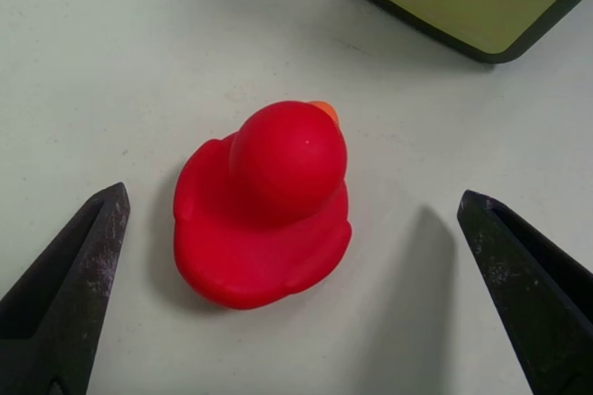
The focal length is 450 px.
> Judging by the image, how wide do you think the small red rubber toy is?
~0.04 m
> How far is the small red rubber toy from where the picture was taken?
~0.10 m
